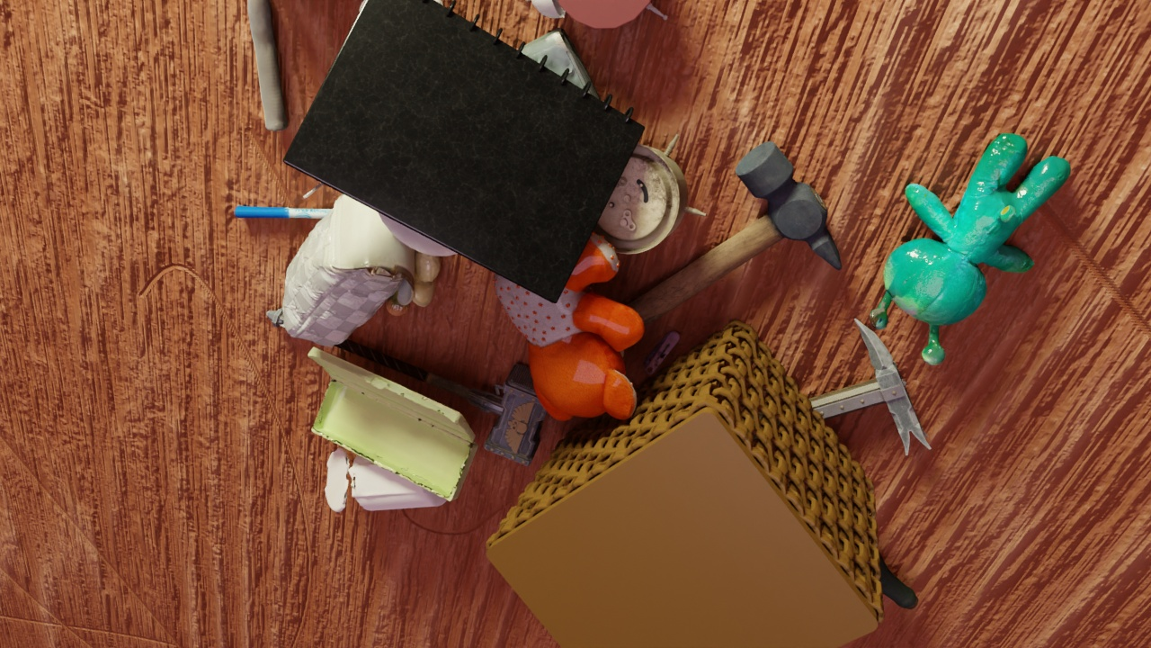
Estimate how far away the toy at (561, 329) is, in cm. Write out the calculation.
Edges: (496, 277), (630, 417)
True span parallel to the image plane: about 17.5 cm
Span in the image = sqrt((630 - 496)^2 + (417 - 277)^2) = 194 px
Focal length: about 830 px
Depth = focal length * true span / span in the image = 830 * 17.5 / 194 = 74.9 cm
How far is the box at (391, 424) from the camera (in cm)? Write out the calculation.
Edges: (307, 355), (474, 438)
True span parallel to the image plane: about 19.6 cm
Span in the image = sqrt((474 - 307)^2 + (438 - 355)^2) = 186 px
Depth = focal length * true span / span in the image = 830 * 19.6 / 186 = 87.5 cm
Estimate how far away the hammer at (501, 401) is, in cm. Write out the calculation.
Edges: (346, 339), (528, 463)
True span parallel to the image plane: about 23.5 cm
Span in the image = sqrt((528 - 346)^2 + (463 - 339)^2) = 220 px
Depth = focal length * true span / span in the image = 830 * 23.5 / 220 = 88.7 cm
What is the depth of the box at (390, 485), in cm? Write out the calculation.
Edges: (329, 455), (442, 505)
True span parallel to the image plane: about 14.0 cm
Span in the image = sqrt((442 - 329)^2 + (505 - 455)^2) = 124 px
Depth = focal length * true span / span in the image = 830 * 14.0 / 124 = 93.7 cm
